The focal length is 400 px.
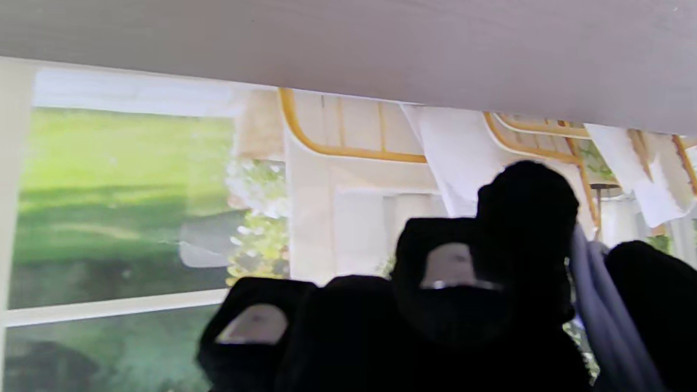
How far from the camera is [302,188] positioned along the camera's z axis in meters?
0.43

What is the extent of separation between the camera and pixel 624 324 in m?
0.07

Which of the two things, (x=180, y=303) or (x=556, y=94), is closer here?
(x=180, y=303)

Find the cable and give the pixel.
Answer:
(612,339)

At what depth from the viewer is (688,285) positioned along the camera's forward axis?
0.200ft

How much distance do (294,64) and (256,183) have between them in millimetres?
123

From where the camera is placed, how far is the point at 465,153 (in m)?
0.53

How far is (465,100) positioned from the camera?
457 mm

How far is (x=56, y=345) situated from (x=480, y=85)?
0.44 meters

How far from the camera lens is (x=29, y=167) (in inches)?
13.61

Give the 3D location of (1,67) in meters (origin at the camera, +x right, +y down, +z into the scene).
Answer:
(-0.276, -0.103, 0.354)

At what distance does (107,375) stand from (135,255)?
0.10 meters

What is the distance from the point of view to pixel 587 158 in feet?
2.09

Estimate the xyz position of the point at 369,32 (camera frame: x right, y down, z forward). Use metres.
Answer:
(0.017, -0.124, 0.304)

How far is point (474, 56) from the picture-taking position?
0.34 m

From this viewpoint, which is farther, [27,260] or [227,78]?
[227,78]

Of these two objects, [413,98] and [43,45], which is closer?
[43,45]

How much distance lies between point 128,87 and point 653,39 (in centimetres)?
46.2
